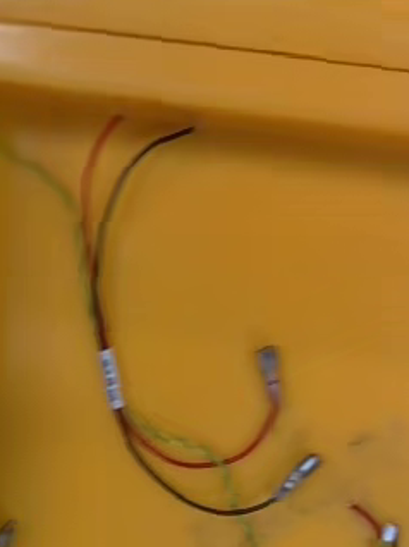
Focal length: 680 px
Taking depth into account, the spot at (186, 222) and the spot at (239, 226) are 19 mm apart.
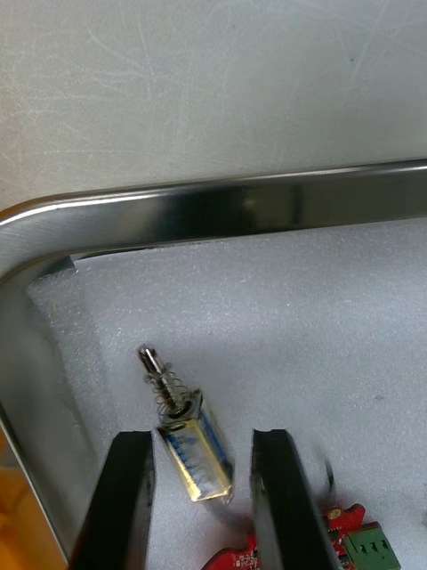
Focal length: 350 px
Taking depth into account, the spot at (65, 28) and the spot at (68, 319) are 77 mm apart.
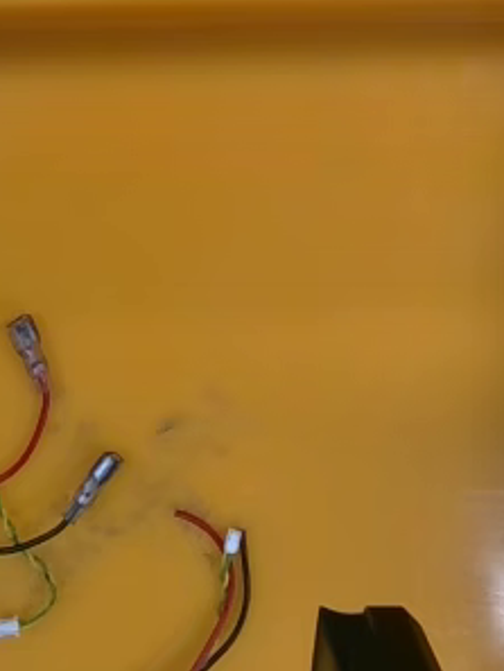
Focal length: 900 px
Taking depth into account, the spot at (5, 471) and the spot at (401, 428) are 111 mm apart.
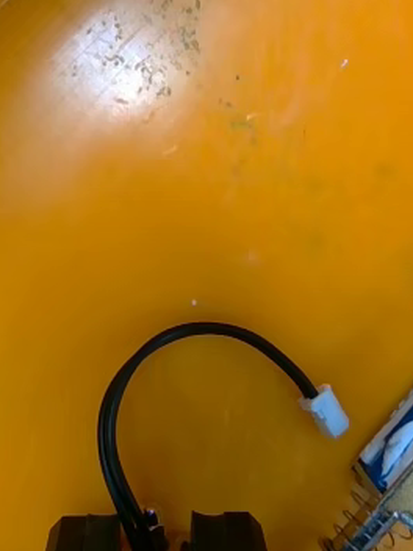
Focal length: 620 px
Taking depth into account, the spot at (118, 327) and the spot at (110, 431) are 18 mm apart.
